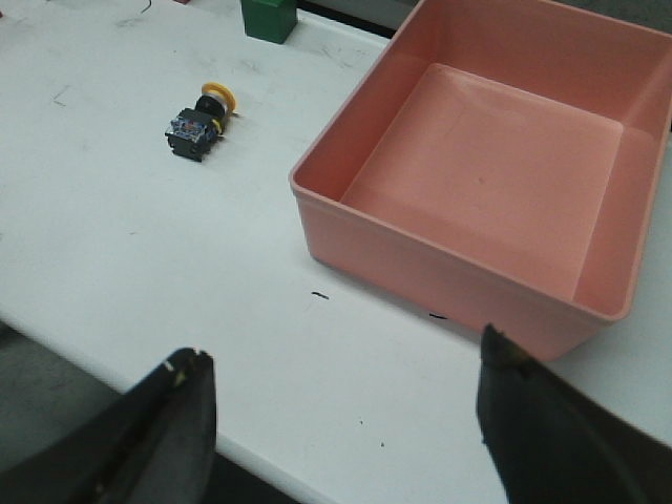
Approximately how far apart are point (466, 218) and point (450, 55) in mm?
212

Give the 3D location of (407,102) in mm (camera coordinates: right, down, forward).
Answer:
(81, -148, 558)

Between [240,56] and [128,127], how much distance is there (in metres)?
0.159

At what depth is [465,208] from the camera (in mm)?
479

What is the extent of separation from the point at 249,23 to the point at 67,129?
0.237m

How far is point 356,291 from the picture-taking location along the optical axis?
1.422ft

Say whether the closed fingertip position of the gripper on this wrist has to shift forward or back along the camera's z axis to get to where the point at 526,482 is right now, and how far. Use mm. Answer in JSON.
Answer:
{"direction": "back", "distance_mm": 26}

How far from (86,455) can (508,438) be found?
0.236 feet

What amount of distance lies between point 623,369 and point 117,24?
0.648 meters

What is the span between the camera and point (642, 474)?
6.4 cm

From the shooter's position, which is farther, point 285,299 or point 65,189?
point 65,189

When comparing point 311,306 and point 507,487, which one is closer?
point 507,487

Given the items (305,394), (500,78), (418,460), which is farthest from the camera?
(500,78)

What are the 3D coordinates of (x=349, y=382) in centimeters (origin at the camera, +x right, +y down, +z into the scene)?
(1.2, 10.8, 39.1)

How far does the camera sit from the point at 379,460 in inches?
14.20

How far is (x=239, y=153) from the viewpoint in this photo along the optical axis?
521 mm

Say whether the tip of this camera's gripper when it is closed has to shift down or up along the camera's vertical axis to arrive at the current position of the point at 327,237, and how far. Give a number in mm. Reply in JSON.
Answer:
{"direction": "up", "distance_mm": 33}

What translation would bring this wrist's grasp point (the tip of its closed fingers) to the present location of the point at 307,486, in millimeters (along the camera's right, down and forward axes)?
(-20, 134, 234)

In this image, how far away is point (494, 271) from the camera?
1.081 feet

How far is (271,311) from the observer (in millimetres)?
423

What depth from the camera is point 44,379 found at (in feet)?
3.768

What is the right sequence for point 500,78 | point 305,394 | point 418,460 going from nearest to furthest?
point 418,460, point 305,394, point 500,78

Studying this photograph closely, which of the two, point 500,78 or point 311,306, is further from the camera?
point 500,78

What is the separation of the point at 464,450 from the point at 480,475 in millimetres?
18

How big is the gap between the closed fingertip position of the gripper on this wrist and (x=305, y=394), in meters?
0.282

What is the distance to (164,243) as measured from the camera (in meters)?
0.459

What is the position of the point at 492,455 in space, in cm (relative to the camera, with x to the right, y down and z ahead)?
(3.3, 4.4, 10.7)
